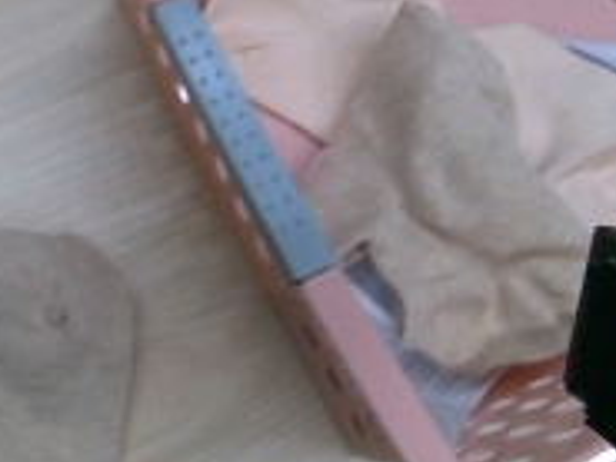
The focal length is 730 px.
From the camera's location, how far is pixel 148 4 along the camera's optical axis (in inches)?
7.17

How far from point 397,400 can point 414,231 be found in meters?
0.081

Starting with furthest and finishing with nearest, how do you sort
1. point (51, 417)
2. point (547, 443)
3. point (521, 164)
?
point (521, 164), point (51, 417), point (547, 443)

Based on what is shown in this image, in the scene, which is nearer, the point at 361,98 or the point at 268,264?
the point at 268,264

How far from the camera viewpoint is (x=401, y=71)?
25.4 centimetres

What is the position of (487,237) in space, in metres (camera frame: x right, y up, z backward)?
(0.053, -0.002, -0.240)

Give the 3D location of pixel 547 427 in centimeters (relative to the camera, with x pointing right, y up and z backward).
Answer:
(5.9, -5.0, -20.2)

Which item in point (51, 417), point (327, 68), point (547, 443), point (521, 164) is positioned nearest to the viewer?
point (547, 443)

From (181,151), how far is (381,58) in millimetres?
77

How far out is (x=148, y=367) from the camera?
0.780 ft

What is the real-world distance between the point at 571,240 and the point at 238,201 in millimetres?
103

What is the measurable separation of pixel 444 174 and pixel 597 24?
126 millimetres

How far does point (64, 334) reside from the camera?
0.764 ft

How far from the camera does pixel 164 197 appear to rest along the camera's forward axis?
0.833 feet

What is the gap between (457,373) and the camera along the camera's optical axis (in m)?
0.244

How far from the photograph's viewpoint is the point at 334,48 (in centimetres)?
28.0

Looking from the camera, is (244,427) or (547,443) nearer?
(547,443)

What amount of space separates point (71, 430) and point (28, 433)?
0.046 ft

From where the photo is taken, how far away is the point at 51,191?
0.797 ft

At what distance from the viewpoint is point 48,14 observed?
0.852 feet

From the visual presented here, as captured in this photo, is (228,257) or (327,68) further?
(327,68)

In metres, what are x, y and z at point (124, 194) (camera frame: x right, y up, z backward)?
(-0.065, 0.013, -0.250)

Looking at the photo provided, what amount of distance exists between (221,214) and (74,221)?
0.171 ft
